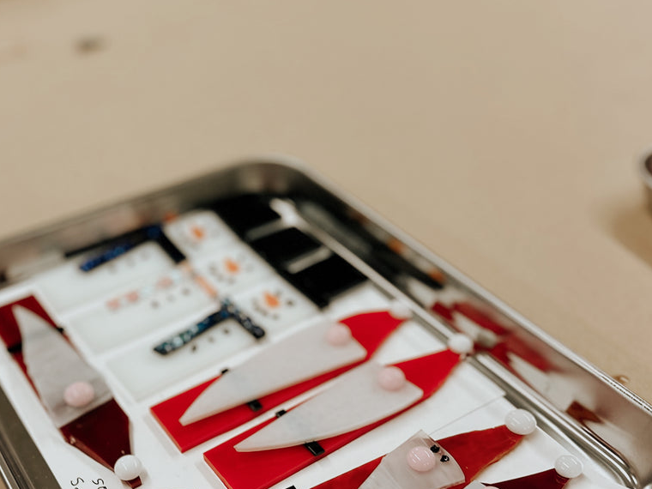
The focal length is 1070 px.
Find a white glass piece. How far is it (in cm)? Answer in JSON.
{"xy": [336, 411], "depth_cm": 34.4}
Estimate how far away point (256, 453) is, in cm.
33.4
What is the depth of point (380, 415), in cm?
34.2
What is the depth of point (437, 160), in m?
0.477
